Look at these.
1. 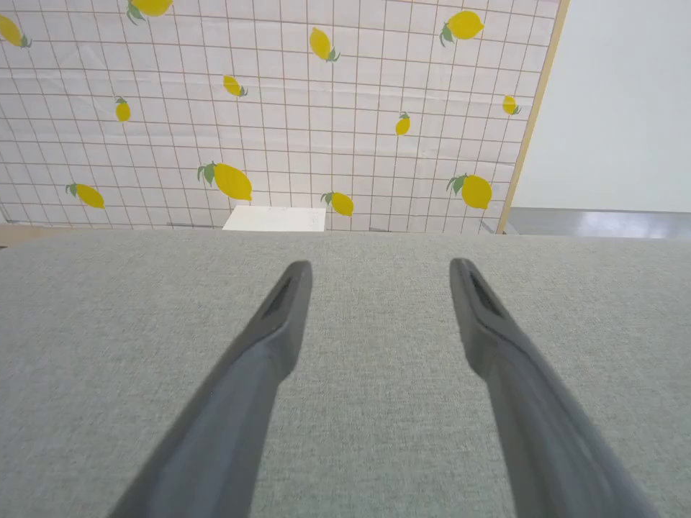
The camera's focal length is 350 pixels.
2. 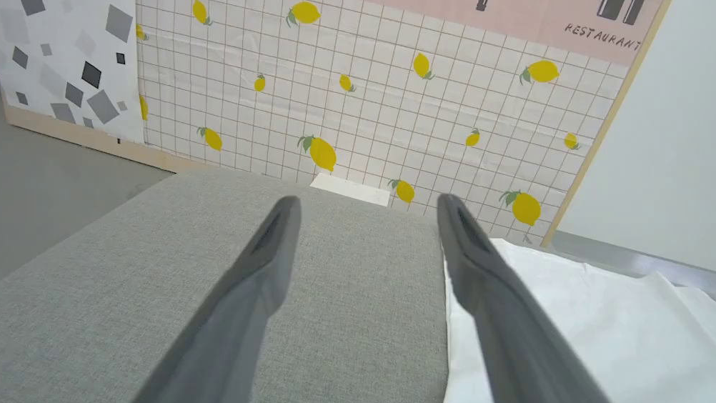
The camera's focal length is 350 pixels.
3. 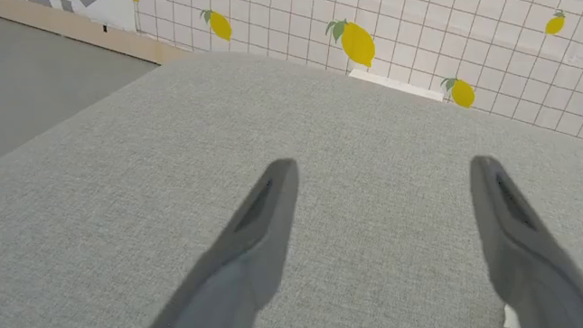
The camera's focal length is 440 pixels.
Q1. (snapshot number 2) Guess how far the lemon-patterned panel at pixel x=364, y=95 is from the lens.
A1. 92.3 centimeters.

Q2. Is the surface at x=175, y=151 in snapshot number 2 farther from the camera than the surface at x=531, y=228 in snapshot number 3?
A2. Yep.

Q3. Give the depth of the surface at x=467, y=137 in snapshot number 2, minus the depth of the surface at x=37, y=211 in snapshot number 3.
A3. 62.4 centimeters.

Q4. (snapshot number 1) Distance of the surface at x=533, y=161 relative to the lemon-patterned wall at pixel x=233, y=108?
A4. 80.9 centimeters.

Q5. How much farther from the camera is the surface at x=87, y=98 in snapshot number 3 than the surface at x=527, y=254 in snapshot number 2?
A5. 60.8 centimeters.

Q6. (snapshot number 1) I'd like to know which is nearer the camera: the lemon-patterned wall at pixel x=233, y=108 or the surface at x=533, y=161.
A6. The lemon-patterned wall at pixel x=233, y=108.

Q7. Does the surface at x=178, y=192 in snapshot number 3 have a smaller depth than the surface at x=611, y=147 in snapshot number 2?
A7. Yep.

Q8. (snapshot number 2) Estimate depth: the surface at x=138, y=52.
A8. 96.6 centimeters.

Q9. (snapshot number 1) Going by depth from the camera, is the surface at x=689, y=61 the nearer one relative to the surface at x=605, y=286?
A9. Nope.

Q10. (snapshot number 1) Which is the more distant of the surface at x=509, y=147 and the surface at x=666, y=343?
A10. The surface at x=509, y=147.

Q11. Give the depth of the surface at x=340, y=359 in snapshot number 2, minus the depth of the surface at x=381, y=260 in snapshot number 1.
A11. -4.8 centimeters.

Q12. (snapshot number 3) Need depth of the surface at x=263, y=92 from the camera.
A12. 45.3 centimeters.

